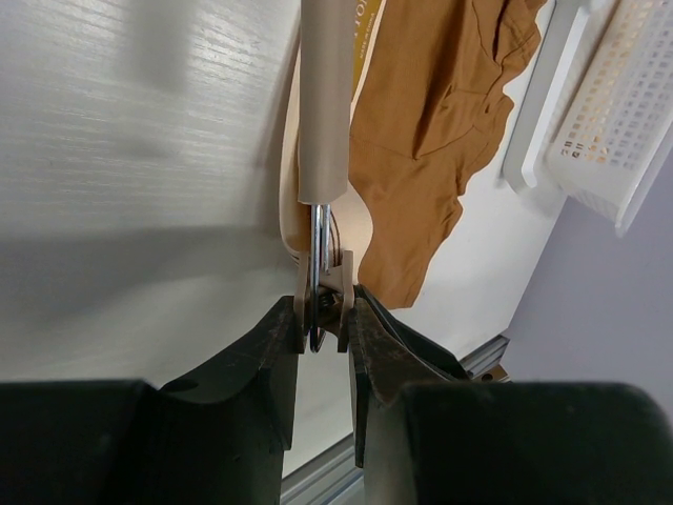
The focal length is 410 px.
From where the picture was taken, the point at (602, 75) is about 46.0 cm away.
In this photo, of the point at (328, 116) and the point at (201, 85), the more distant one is the point at (201, 85).
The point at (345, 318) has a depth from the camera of 11.7 cm.
